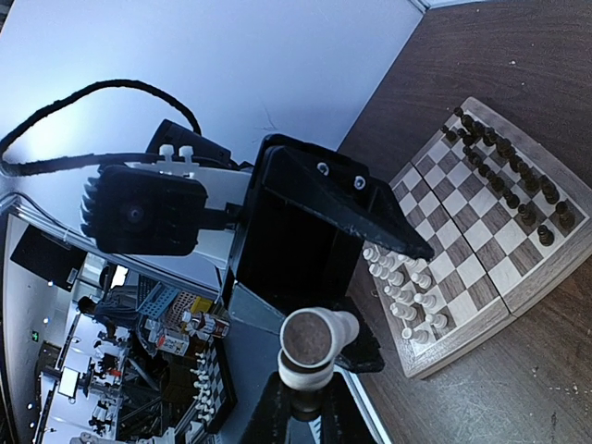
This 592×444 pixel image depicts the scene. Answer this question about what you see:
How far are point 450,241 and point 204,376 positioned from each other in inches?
28.70

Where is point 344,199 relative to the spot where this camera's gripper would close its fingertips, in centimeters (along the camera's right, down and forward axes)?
(1.5, -6.2, 2.5)

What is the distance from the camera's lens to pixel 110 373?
2.85 m

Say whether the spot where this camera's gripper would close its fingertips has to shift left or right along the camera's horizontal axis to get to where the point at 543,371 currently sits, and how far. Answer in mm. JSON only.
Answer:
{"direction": "right", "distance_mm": 230}

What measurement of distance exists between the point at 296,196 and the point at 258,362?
2.010ft

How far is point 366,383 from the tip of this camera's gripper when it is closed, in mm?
357

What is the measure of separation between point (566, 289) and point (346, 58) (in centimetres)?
69.0

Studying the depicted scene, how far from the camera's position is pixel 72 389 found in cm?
236.5

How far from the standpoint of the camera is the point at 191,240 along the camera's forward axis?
0.14m

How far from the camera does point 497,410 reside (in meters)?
0.23

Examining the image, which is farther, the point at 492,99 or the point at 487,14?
the point at 487,14

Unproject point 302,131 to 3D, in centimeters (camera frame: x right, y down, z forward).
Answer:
(0.6, -21.9, 76.4)

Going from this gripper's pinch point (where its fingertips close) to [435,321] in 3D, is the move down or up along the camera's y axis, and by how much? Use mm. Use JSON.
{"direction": "down", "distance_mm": 55}

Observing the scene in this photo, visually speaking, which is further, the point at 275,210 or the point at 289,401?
the point at 275,210

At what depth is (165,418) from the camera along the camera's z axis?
250.9cm

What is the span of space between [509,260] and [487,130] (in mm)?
146

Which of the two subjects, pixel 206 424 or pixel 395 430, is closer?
pixel 395 430

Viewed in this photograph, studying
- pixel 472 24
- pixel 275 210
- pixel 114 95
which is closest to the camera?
pixel 275 210

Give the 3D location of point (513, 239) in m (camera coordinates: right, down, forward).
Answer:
(0.224, 0.021, 0.277)

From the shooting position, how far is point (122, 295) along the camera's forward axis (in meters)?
1.23

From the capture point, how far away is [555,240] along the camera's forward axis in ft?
0.77

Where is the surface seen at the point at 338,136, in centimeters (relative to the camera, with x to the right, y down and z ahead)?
(9.7, -21.5, 79.0)

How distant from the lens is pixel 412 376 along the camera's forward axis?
12.40 inches

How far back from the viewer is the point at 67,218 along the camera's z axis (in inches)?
26.60

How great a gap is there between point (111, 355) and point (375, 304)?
12.961ft

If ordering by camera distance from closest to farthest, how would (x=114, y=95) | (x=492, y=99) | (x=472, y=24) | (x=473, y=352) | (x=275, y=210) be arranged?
(x=275, y=210) → (x=473, y=352) → (x=492, y=99) → (x=472, y=24) → (x=114, y=95)

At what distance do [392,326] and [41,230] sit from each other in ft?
3.12
